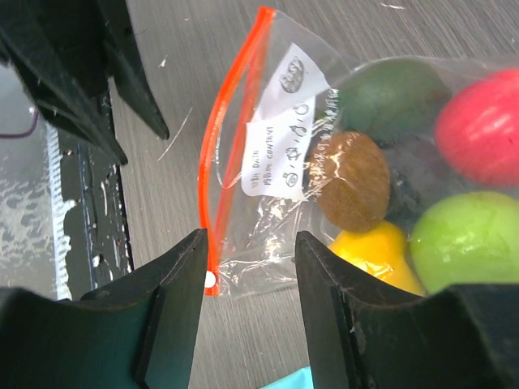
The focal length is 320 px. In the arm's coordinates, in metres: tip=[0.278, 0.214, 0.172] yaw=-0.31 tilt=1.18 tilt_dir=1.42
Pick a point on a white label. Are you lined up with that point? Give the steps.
White label: pixel (278, 141)
Where the gripper would land, going straight down: (316, 261)
Error right in the image ~ -0.002 m
Error up in the image ~ 0.076 m
Image right, in the arm's axes = (cos(yaw), sin(yaw)) = (cos(-0.31), sin(-0.31)) = (0.952, -0.305)
Image up, in the arm's axes = (-sin(yaw), cos(yaw)) = (0.305, 0.952)
Move = error right * image right + error up * image up = -0.002 * (0.952, -0.305) + 0.076 * (0.305, 0.952) = (0.021, 0.073) m
New position = tip + move = (0.278, 0.214) + (0.021, 0.073) = (0.299, 0.287) m
Length of the move = sqrt(0.021**2 + 0.073**2) = 0.076 m
Lined up (within 0.02 m)? 0.076 >= 0.02, so no
